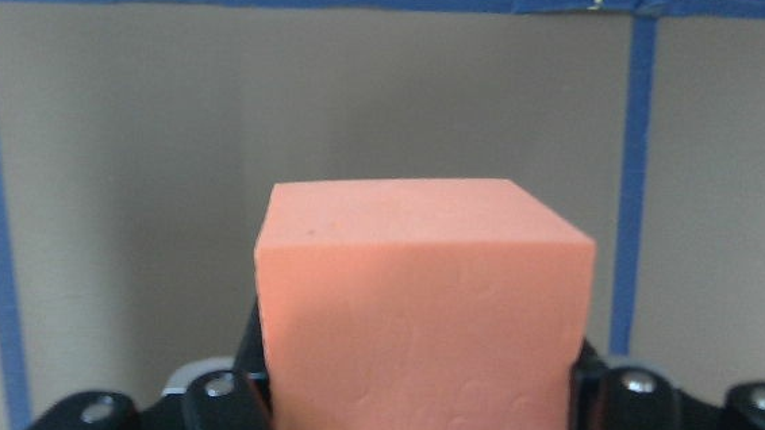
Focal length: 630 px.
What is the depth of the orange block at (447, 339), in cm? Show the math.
Actual span ~ 5.9 cm
Endpoints: (264, 339), (580, 339)
Apparent span = 580 - 264 = 316 px
Depth = focal length * actual span / apparent span = 630 * 5.9 / 316 = 11.8 cm
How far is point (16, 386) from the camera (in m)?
0.247
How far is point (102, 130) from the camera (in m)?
0.233
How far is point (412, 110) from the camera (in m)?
0.239
